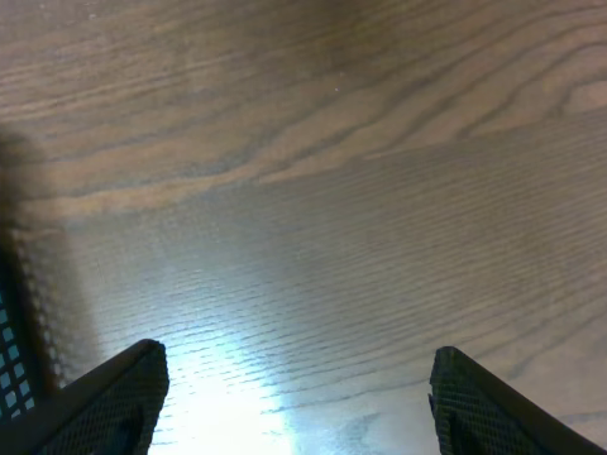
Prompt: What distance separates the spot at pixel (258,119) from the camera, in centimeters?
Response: It's roughly 28 cm from the lens.

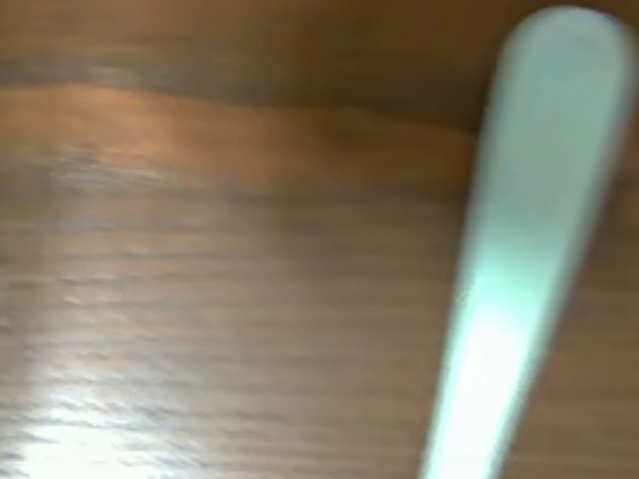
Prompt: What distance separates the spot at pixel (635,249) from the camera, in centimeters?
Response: It's roughly 17 cm from the lens.

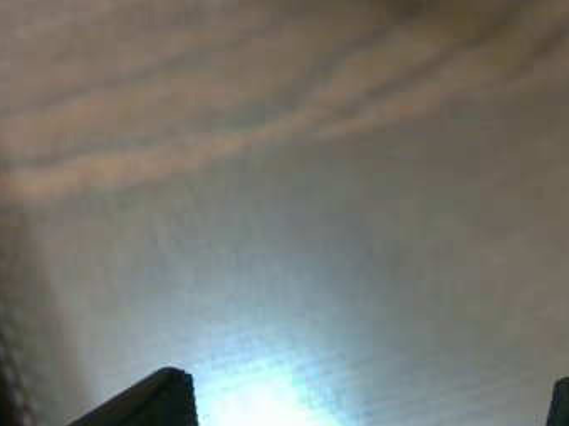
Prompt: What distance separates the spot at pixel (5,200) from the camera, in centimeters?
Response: It's roughly 27 cm from the lens.

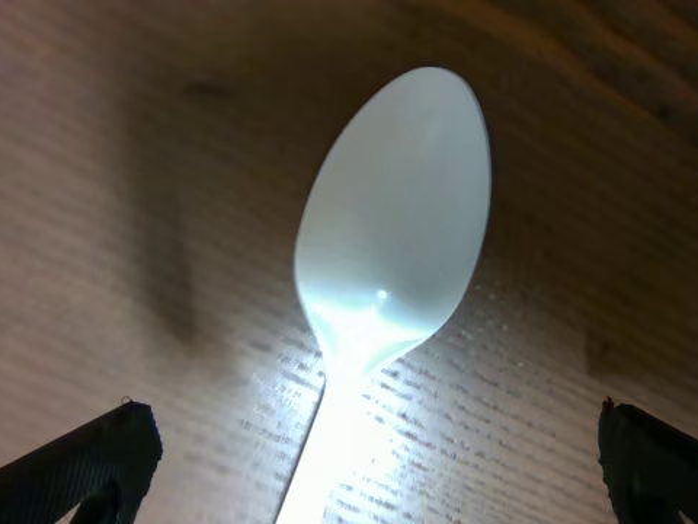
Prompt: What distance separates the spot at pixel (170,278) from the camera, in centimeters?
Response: It's roughly 11 cm from the lens.

